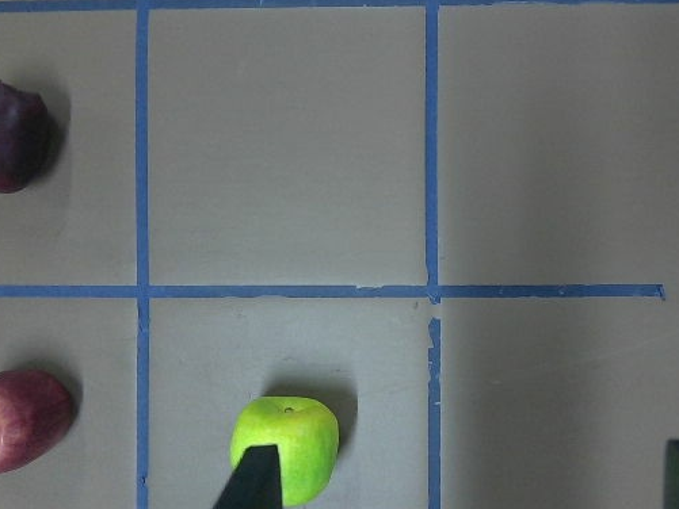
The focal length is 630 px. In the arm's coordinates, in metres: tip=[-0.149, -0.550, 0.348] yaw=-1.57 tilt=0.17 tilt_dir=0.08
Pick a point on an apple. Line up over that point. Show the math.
Apple: at (294, 424)
Spot straight below the gripper: (445, 325)
Offset right in the picture: about -0.110 m
Offset up in the picture: about -0.064 m
Picture right, in the arm's axes = (cos(yaw), sin(yaw)) = (cos(-1.57), sin(-1.57)) = (0.001, -1.000)
Picture up, in the arm's axes = (-sin(yaw), cos(yaw)) = (1.000, 0.001)
Move = offset right * picture right + offset up * picture up = -0.110 * (0.001, -1.000) + (-0.064) * (1.000, 0.001) = (-0.064, 0.110) m
New position = tip + move = (-0.149, -0.550) + (-0.064, 0.110) = (-0.213, -0.440) m
Length of the move = sqrt((-0.064)^2 + 0.110^2) = 0.127 m
Lined up already (within 0.02 m)? 0.127 >= 0.02, so no
